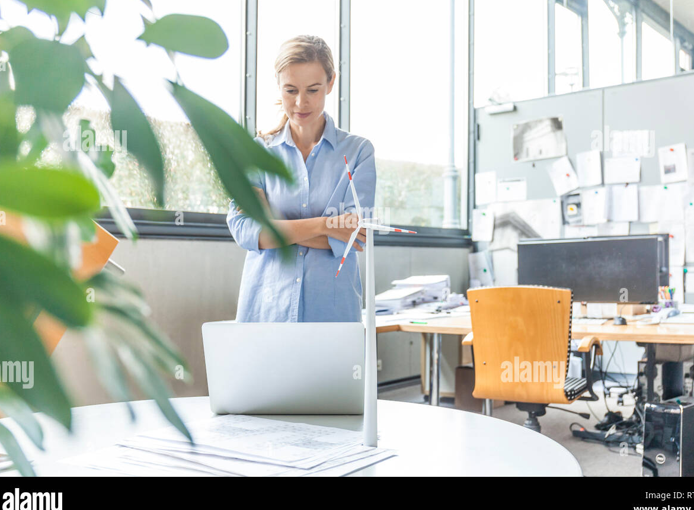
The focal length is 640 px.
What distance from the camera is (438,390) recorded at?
3119 millimetres

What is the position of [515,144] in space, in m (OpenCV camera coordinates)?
(1.35, -0.88, 5.09)

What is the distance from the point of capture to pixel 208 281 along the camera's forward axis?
10.3ft

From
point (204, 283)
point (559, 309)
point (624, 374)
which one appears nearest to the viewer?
point (559, 309)

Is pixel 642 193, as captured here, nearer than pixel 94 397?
No

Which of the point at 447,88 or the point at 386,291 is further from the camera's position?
the point at 447,88

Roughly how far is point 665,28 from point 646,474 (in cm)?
400

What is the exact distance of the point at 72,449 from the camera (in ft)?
3.03

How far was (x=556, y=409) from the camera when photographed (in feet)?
12.5

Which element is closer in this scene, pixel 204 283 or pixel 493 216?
pixel 204 283

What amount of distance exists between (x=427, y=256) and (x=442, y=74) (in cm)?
166

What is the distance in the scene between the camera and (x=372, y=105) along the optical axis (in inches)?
179

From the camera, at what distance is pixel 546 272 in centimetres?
330

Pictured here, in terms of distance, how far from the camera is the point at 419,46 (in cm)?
510

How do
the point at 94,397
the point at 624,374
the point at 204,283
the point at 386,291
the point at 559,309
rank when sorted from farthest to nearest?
the point at 624,374, the point at 386,291, the point at 204,283, the point at 559,309, the point at 94,397

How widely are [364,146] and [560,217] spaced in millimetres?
3340

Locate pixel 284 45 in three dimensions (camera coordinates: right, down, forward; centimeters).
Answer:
(-17, -58, 175)

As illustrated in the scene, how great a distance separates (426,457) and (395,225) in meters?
3.83

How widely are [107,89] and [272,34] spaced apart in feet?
12.0

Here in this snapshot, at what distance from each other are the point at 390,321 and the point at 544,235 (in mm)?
2245

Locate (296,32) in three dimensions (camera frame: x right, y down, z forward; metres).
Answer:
(-0.30, -1.34, 3.85)

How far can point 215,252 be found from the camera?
3.18 metres

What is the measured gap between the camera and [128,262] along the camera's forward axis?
278 centimetres
